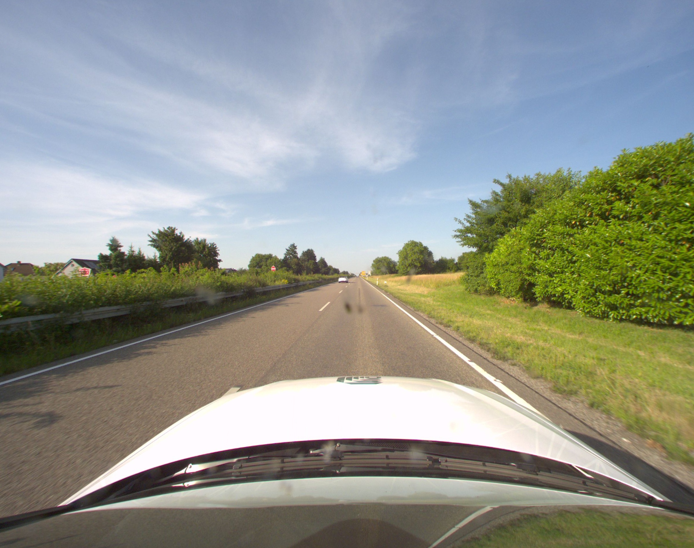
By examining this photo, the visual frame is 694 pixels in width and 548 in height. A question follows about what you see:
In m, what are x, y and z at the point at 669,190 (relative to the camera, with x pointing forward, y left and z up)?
(6.03, -7.44, 1.90)

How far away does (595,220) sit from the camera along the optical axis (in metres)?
7.72

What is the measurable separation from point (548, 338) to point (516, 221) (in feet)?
38.0

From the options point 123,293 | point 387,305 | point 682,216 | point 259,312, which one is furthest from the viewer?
point 387,305

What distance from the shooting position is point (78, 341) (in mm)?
6311

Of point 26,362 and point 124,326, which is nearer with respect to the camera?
point 26,362

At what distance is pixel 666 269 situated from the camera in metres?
5.61

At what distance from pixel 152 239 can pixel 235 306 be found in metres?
32.6

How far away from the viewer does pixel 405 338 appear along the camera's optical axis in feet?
21.3

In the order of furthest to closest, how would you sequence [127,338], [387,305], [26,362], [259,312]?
[387,305]
[259,312]
[127,338]
[26,362]

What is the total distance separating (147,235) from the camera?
3691 cm

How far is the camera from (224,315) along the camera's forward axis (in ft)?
36.9

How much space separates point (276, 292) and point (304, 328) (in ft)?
48.3

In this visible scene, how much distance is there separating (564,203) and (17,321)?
15.4 meters

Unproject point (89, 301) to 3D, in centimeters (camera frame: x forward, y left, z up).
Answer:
(667, 612, -64)

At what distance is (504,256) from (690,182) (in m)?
7.06

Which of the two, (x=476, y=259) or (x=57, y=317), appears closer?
(x=57, y=317)

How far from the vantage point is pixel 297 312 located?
11.6m

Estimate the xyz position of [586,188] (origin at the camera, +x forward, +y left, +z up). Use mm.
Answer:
(7618, -6931, 2446)

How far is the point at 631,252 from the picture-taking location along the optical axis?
21.1 ft

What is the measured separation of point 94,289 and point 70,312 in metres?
1.00

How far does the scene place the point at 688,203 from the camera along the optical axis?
5.27 m
